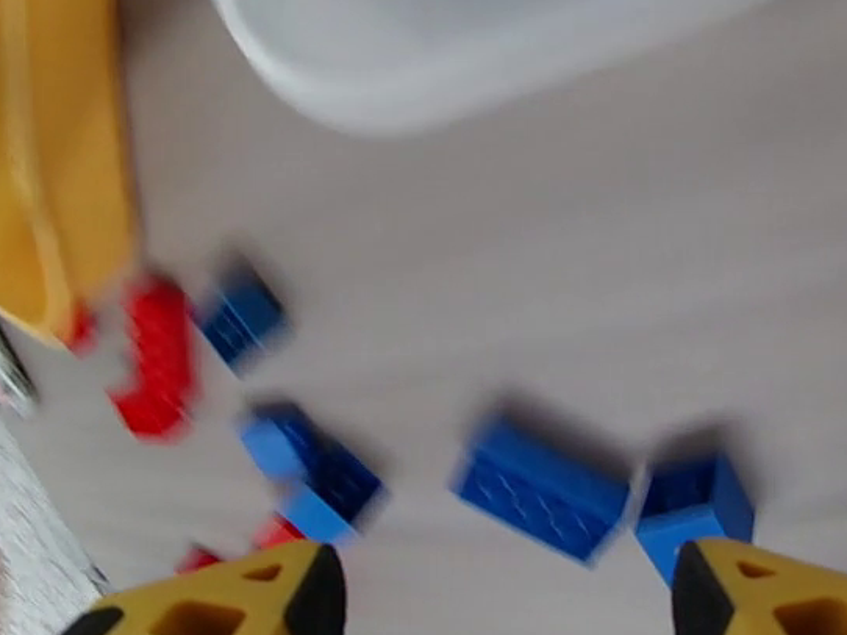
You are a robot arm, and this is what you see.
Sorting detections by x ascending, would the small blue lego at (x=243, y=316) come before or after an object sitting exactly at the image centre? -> Before
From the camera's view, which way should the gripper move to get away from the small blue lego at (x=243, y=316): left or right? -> Right
